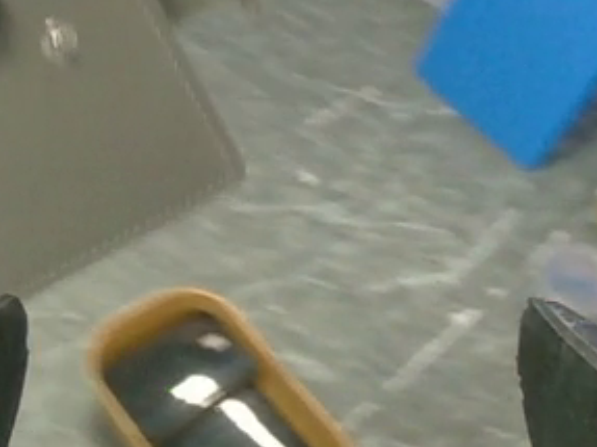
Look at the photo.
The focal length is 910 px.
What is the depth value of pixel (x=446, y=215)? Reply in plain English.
From where the picture was taken, pixel (x=446, y=215) is about 28.6 in away.
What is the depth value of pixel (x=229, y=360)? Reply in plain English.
From where the picture was taken, pixel (x=229, y=360) is about 23.5 in away.
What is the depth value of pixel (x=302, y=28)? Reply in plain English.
From where the picture was taken, pixel (x=302, y=28) is about 35.0 in away.
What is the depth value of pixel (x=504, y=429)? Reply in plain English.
From where the picture was taken, pixel (x=504, y=429) is about 23.5 in away.
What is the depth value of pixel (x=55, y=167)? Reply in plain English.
From where the picture was taken, pixel (x=55, y=167) is about 8.7 in away.
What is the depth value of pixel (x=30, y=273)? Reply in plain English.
From where the picture was taken, pixel (x=30, y=273) is about 8.9 in away.
